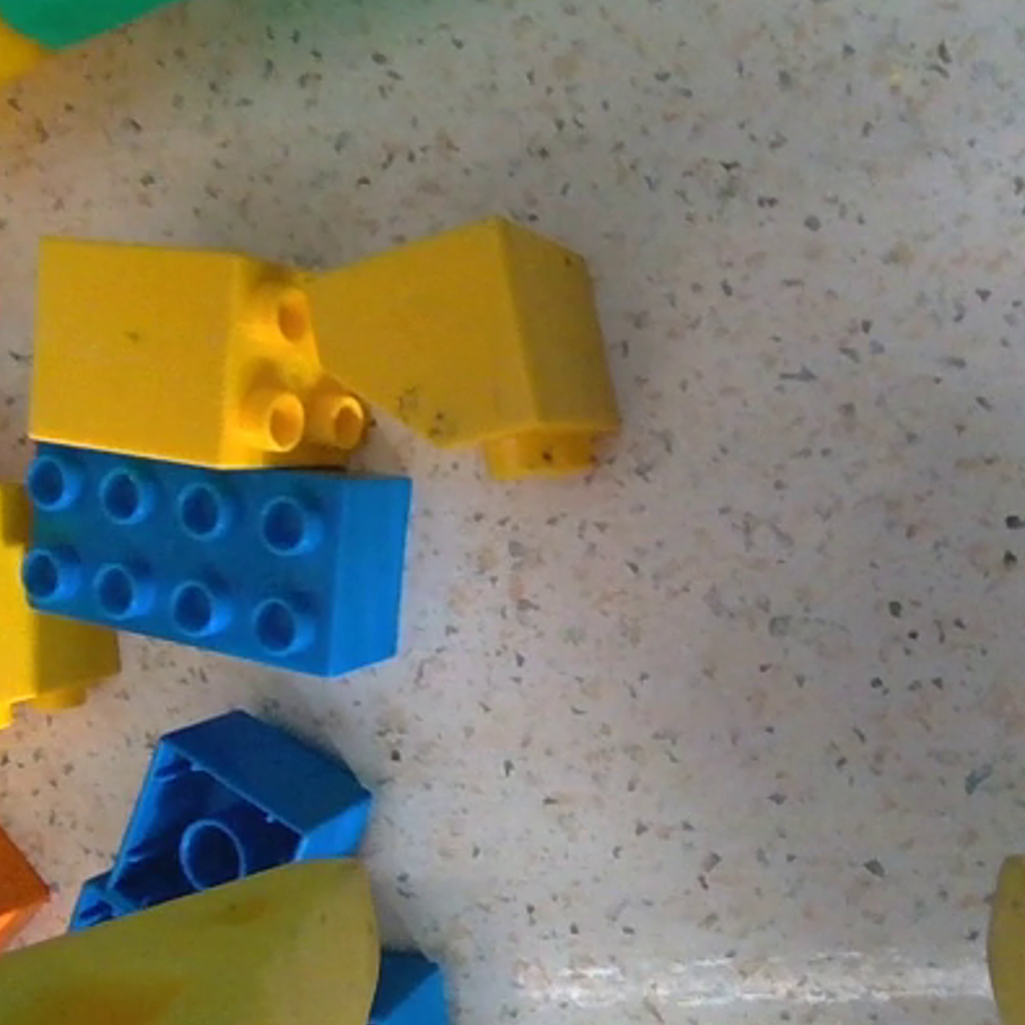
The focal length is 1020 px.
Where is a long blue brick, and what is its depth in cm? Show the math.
Position in the image: (208, 561)
Opposite edges: (30, 546), (402, 580)
Size in the image = √((402 − 30)² + (580 − 546)²) = 374 px
Real size ≈ 6.3 cm
Distance = focal length × real size / size in the image = 1020 × 6.3 / 374 = 17.2 cm
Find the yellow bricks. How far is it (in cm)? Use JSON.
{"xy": [156, 354], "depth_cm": 15.1}
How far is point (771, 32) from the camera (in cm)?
15.2
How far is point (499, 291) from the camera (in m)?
0.134
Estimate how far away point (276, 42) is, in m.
0.177
